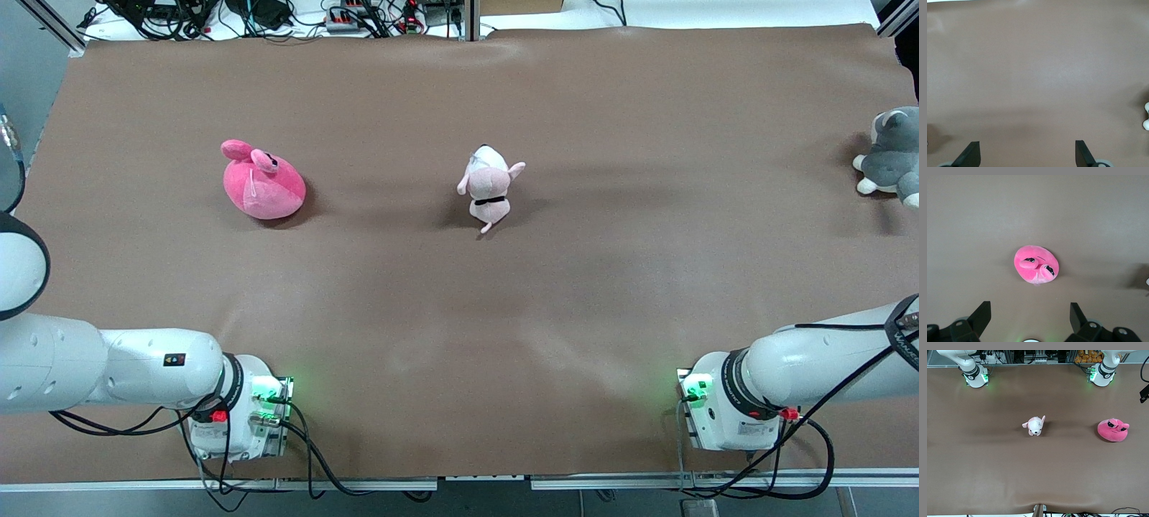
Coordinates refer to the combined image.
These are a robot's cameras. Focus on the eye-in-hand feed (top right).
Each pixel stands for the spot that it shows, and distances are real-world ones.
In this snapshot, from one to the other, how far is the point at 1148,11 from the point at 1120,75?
288 millimetres

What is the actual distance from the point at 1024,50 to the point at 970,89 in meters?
0.275

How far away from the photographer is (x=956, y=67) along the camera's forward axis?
2.213ft

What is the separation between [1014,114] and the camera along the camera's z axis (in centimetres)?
66.3

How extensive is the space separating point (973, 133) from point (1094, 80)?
0.540 metres

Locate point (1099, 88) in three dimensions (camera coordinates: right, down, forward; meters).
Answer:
(0.252, 0.020, 0.658)

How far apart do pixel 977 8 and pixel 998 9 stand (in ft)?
0.282

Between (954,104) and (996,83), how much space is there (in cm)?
19.7

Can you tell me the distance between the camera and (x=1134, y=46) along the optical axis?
65.8 cm

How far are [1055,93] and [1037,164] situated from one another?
0.980 feet

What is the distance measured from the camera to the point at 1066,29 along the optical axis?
66.8 centimetres

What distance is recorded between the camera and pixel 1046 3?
0.674 metres

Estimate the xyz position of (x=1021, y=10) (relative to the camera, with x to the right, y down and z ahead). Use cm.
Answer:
(-6.9, -30.4, 67.6)

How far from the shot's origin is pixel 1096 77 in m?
0.660

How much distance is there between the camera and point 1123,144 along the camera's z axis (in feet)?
2.126

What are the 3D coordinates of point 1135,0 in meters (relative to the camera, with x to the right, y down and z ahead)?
(0.402, -0.342, 0.663)

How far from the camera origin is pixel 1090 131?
2.143ft

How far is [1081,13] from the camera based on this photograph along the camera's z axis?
0.668 m
